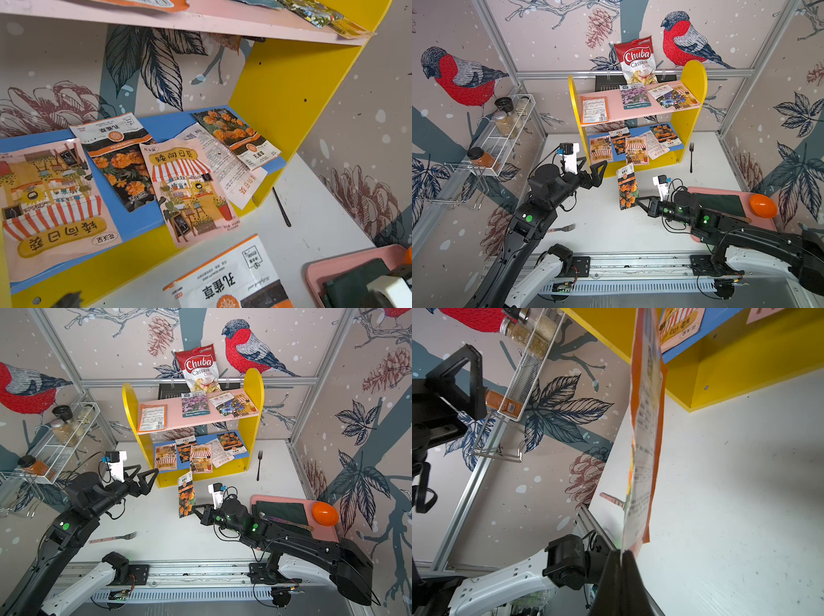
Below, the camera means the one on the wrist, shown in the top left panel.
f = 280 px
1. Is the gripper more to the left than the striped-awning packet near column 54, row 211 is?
No.
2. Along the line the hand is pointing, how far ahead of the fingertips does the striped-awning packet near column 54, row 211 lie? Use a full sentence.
For the fingertips to be even with the striped-awning packet near column 54, row 211, the arm must advance 199 mm.
